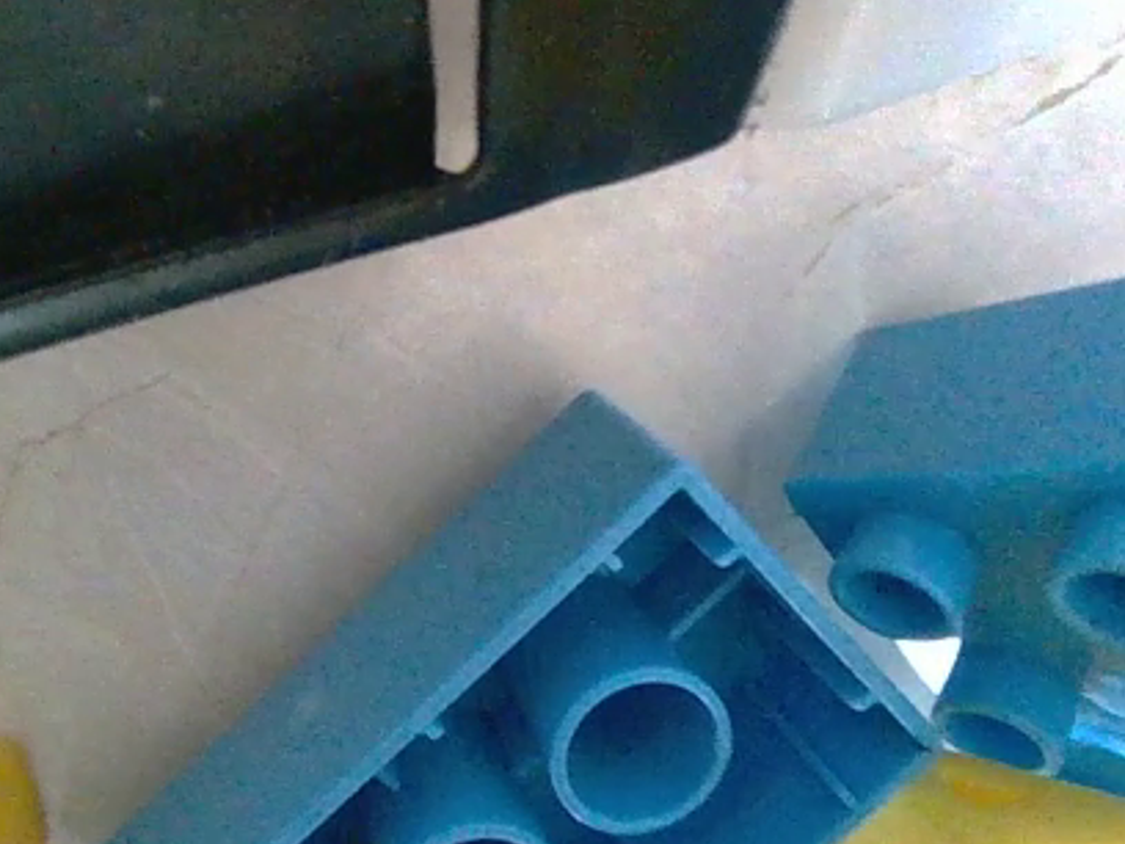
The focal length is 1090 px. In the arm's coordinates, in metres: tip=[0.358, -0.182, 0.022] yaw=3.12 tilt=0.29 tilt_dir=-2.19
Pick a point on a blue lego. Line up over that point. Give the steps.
Blue lego: at (585, 729)
Going straight down, the gripper lands at: (418, 796)
Offset right in the image ≈ 0.011 m
Offset up in the image ≈ 0.011 m
Image right, in the arm's axes = (cos(yaw), sin(yaw)) = (cos(3.12), sin(3.12)) = (-1.000, 0.022)
Image up, in the arm's axes = (-sin(yaw), cos(yaw)) = (-0.022, -1.000)
Move = offset right * image right + offset up * image up = 0.011 * (-1.000, 0.022) + 0.011 * (-0.022, -1.000) = (-0.011, -0.011) m
Goal = tip + move = (0.358, -0.182) + (-0.011, -0.011) = (0.347, -0.193) m
Length of the move = sqrt((-0.011)^2 + (-0.011)^2) = 0.016 m
Already lined up (within 0.02 m)? 0.016 < 0.02, so yes
